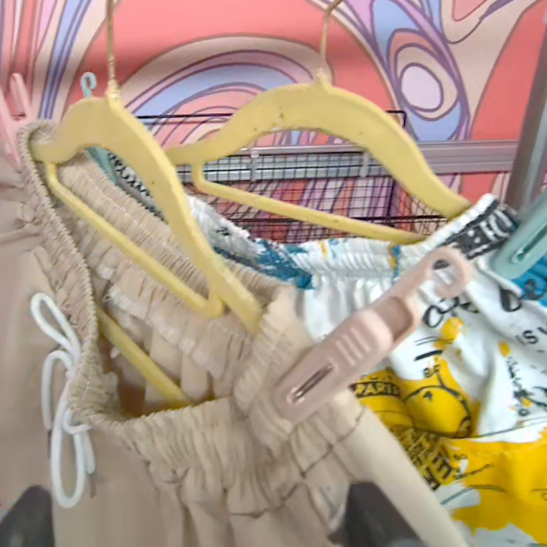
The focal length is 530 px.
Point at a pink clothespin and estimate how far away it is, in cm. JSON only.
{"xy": [330, 367], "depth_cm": 16.3}
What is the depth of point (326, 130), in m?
0.271
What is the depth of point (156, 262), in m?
0.259
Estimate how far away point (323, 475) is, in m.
0.176
